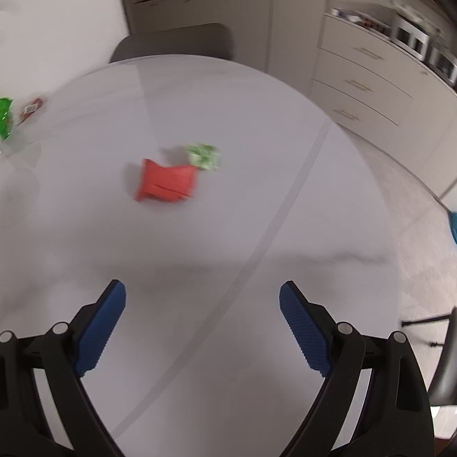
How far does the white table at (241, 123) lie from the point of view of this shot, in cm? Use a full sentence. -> From the viewpoint of this photo, the white table at (241, 123) is 32.4 cm away.
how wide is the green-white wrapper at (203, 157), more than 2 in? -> no
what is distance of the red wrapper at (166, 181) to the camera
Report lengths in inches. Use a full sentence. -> From the lens, the red wrapper at (166, 181) is about 9.6 in away.
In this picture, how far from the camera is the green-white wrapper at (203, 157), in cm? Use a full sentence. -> The camera sees the green-white wrapper at (203, 157) at a depth of 26.6 cm.
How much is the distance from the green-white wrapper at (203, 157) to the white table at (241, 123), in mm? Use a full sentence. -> The vector from the green-white wrapper at (203, 157) to the white table at (241, 123) has a length of 120 mm.
